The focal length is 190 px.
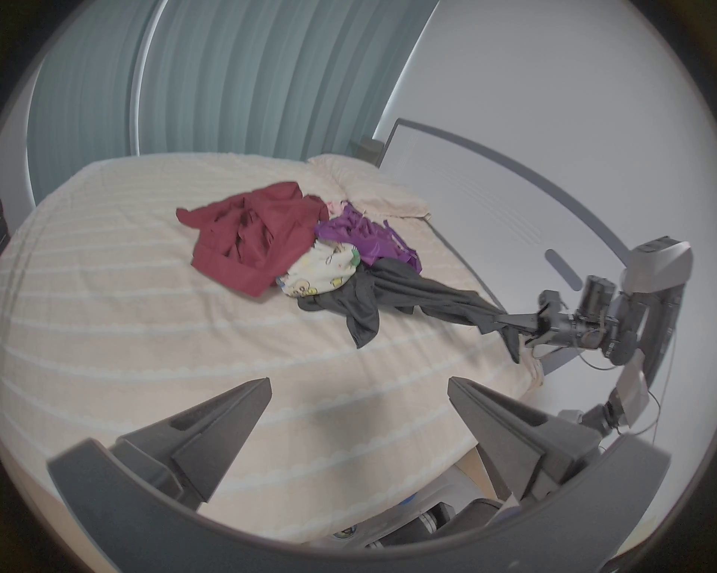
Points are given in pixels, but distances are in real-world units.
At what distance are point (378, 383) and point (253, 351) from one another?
0.676ft

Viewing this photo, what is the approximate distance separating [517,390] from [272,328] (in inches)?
23.53

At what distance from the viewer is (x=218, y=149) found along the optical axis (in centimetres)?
99.9

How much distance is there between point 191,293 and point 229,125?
4.557ft

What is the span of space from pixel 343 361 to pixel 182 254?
39.8 cm

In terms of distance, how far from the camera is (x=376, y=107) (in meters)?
1.17

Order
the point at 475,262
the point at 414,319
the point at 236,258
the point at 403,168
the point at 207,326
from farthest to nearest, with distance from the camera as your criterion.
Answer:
the point at 403,168
the point at 475,262
the point at 414,319
the point at 236,258
the point at 207,326

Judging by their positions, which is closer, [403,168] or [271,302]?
[271,302]

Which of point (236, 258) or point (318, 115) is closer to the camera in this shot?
point (236, 258)

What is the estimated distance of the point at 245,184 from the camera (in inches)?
24.49

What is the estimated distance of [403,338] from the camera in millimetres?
383

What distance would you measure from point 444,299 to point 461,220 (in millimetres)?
562

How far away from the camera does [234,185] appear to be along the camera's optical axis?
0.59m

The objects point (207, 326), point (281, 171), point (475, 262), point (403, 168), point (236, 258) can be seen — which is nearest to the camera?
point (207, 326)

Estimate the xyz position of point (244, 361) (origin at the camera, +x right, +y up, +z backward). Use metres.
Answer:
(-0.165, -0.112, -0.250)

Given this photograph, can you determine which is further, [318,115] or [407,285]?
[318,115]

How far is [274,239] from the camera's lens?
1.090ft

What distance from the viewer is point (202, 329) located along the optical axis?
0.25m

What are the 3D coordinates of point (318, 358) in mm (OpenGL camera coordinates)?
(-62, -117, -298)

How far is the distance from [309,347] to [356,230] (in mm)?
256

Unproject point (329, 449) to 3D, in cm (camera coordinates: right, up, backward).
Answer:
(-3.7, -21.8, -20.8)

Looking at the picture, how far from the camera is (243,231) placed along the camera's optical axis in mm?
337

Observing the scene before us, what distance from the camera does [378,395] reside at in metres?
0.28
